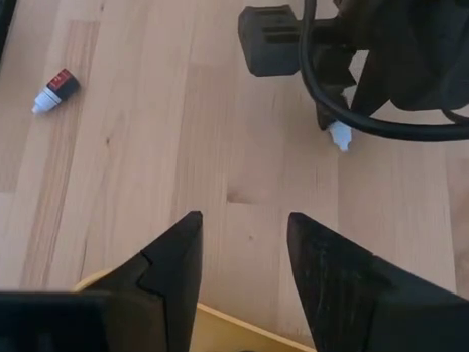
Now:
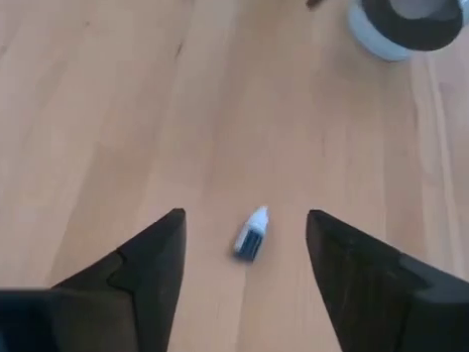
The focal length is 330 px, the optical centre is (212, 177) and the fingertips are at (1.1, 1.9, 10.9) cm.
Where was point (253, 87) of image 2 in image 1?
out of view
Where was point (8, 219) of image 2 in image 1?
[137, 130]
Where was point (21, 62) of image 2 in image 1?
[117, 12]
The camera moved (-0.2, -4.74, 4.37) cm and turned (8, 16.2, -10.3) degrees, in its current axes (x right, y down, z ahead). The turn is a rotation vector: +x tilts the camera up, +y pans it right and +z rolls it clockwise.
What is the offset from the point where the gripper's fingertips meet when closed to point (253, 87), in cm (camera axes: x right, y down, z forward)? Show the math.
Same point in image 1: out of view, so can't triangulate
Depth by eye ≈ 33.2 cm
Right of the camera = (x - centre x) * depth / focal length = (253 - 212) * 33.2 / 330 = 4.1 cm
Down from the camera = (y - centre y) * depth / focal length = (87 - 177) * 33.2 / 330 = -9.1 cm
From the fingertips = (right, down, depth) - fingertips = (4.1, -9.1, 33.2) - (1.1, 1.9, 10.9) = (3.0, -11.0, 22.3) cm
Would closing now pinch that exact spot? no
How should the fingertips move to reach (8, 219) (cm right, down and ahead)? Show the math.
Same point in image 1: (137, 130)
Lens distortion: small
Without the rotation = (137, 130) rotated by (-8, -16.2, 10.3) degrees = (38, 151)
Disparity in y = 151 - 219 = -68 px
Pixels from centre = 151 - 177 = -26 px
Depth = (focal length * move down - pixels from centre * move ahead) / disparity = (330 * (-4.74) - (-26) * 4.37) / (-68) = (-1564.2 - (-113.62)) / (-68) = -1450.58 / (-68) = 21.3 cm
Right of the camera = (x - centre x) * depth / focal length = (8 - 212) * 21.3 / 330 = -13.2 cm
Down from the camera = (y - centre y) * depth / focal length = (219 - 177) * 21.3 / 330 = 2.7 cm
From the fingertips = (right, down, depth) - fingertips = (-13.2, 2.7, 21.3) - (1.1, 1.9, 10.9) = (-14.3, 0.8, 10.4) cm
Would closing now pinch that exact spot? no
